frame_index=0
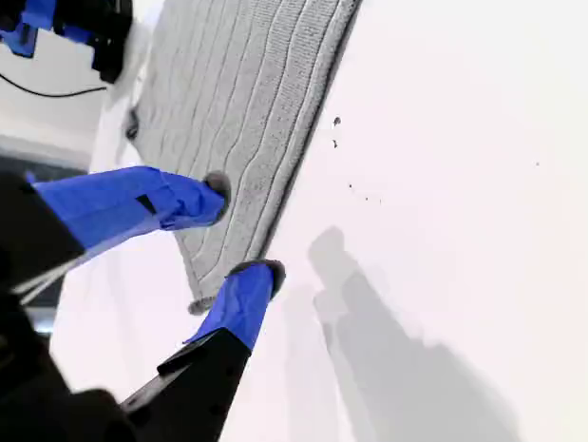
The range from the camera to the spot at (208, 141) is 26cm.
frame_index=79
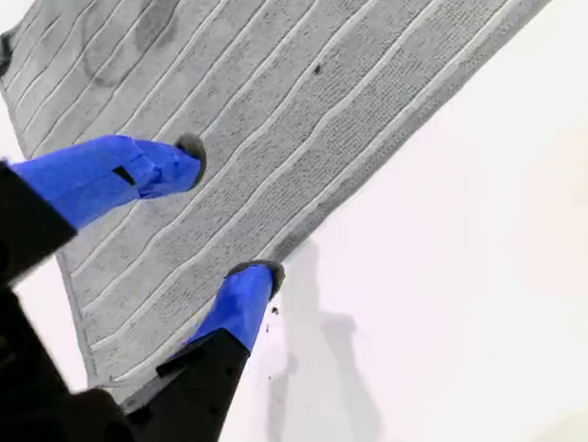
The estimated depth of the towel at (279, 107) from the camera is 22cm.
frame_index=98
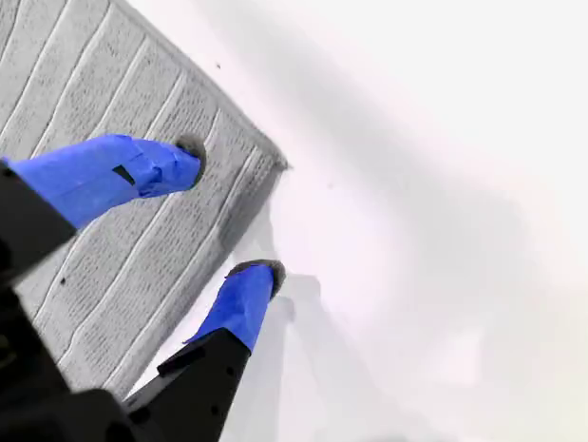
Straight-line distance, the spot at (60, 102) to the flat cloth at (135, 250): 7cm.
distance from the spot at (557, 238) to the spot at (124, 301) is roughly 17cm
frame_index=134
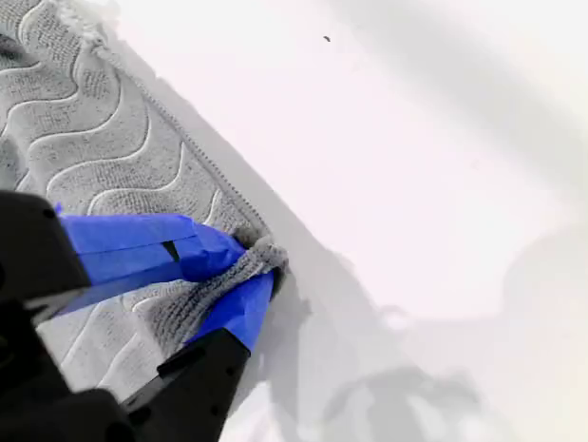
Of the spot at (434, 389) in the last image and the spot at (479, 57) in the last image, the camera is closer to the spot at (479, 57) in the last image.
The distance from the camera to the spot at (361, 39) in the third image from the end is 20cm.
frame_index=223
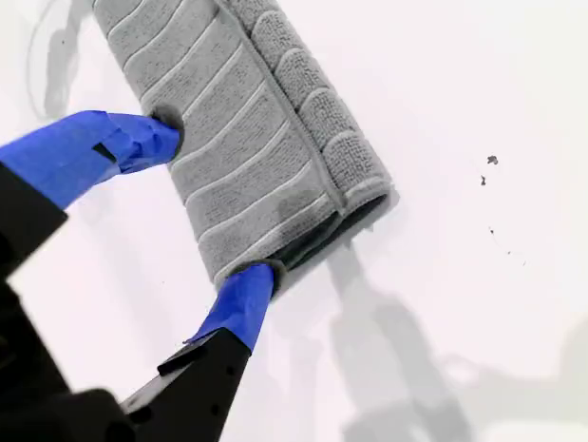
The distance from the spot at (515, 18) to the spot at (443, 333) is 14cm.
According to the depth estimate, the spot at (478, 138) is 19cm from the camera.
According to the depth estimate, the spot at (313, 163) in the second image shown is 21cm from the camera.
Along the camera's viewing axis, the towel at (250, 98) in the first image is 22cm out.
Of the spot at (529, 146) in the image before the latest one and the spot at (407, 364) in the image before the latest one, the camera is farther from the spot at (407, 364) in the image before the latest one.
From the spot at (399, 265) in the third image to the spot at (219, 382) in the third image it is 9cm.
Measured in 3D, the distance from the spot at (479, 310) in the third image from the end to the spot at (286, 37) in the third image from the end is 12cm.
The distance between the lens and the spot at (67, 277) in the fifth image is 34cm.
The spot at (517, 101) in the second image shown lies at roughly 16cm from the camera.
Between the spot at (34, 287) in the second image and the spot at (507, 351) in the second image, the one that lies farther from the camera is the spot at (34, 287) in the second image.
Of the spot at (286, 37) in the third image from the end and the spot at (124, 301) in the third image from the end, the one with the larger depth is the spot at (124, 301) in the third image from the end.
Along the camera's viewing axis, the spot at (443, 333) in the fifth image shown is 20cm out.
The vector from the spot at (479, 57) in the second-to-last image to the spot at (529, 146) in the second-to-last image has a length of 3cm.
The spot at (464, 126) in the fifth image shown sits 19cm from the camera.
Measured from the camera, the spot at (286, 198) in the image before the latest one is 17cm away.
